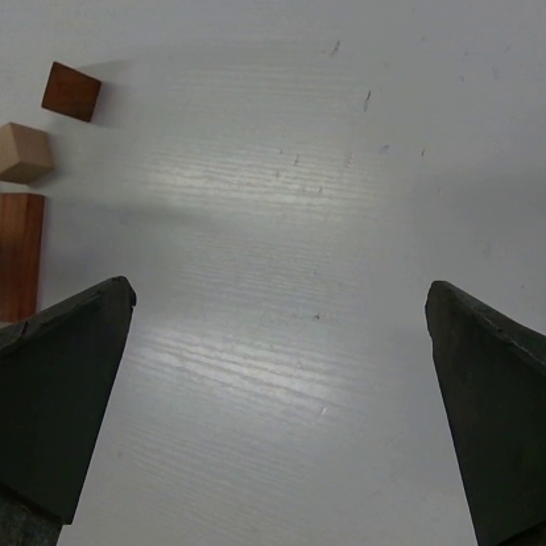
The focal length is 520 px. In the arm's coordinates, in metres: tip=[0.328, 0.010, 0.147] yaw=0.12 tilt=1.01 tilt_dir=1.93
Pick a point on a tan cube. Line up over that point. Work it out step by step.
Tan cube: pixel (16, 151)
Spot straight below the gripper: (381, 281)
Gap right in the picture ≈ -0.231 m
Gap up in the picture ≈ 0.084 m
Picture right, in the arm's axes = (cos(yaw), sin(yaw)) = (cos(0.12), sin(0.12)) = (0.993, 0.120)
Picture up, in the arm's axes = (-sin(yaw), cos(yaw)) = (-0.120, 0.993)
Move = gap right × picture right + gap up × picture up = -0.231 × (0.993, 0.120) + 0.084 × (-0.120, 0.993) = (-0.239, 0.056) m
Goal = tip + move = (0.328, 0.010) + (-0.239, 0.056) = (0.089, 0.066) m
Distance to move = √((-0.239)² + 0.056²) = 0.245 m
Lined up to begin with (within 0.02 m)? 0.245 ≥ 0.02, so no
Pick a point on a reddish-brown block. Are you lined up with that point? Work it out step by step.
Reddish-brown block: pixel (71, 91)
Spot straight below the gripper: (381, 281)
Gap right in the picture ≈ -0.196 m
Gap up in the picture ≈ 0.122 m
Picture right, in the arm's axes = (cos(yaw), sin(yaw)) = (cos(0.12), sin(0.12)) = (0.993, 0.120)
Picture up, in the arm's axes = (-sin(yaw), cos(yaw)) = (-0.120, 0.993)
Move = gap right × picture right + gap up × picture up = -0.196 × (0.993, 0.120) + 0.122 × (-0.120, 0.993) = (-0.209, 0.098) m
Goal = tip + move = (0.328, 0.010) + (-0.209, 0.098) = (0.119, 0.108) m
Distance to move = √((-0.209)² + 0.098²) = 0.231 m
Lined up (within 0.02 m)? 0.231 ≥ 0.02, so no
